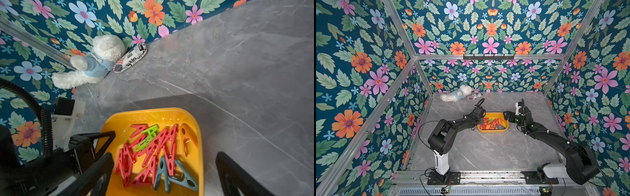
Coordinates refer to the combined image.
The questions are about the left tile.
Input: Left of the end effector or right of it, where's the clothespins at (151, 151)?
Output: left
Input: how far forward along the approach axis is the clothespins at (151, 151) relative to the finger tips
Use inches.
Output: 4.0 inches
